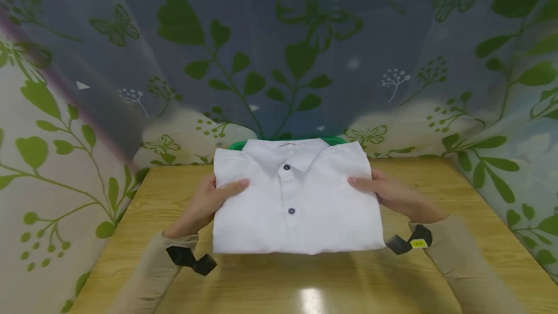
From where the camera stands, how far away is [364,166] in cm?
39.9

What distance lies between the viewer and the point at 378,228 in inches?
13.97

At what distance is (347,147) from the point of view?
414 millimetres

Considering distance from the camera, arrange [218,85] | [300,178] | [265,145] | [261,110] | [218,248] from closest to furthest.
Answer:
[218,248]
[300,178]
[265,145]
[218,85]
[261,110]

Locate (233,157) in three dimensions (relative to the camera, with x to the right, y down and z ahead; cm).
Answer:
(-8.3, 0.0, 40.7)

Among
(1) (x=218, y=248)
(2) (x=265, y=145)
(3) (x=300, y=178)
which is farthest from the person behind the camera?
(2) (x=265, y=145)

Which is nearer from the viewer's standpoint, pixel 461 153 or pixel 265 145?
pixel 265 145

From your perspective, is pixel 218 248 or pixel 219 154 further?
pixel 219 154

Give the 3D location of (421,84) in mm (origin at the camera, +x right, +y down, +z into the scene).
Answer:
(319, -182, 492)

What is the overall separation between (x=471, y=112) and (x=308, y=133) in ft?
1.331

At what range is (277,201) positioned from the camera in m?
0.395

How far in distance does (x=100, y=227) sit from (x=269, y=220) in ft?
1.465

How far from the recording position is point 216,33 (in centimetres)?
41.7

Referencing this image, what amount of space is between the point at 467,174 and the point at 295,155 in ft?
1.849

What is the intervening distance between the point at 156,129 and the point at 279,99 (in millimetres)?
360

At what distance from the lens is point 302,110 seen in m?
0.570

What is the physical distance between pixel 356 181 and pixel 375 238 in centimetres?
10.5

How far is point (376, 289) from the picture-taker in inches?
18.07

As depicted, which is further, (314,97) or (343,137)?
(343,137)

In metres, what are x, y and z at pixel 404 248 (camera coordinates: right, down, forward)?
(0.199, 0.160, 0.347)

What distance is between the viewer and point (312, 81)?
0.504 m

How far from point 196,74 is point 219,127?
0.580 feet

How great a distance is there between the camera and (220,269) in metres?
0.485
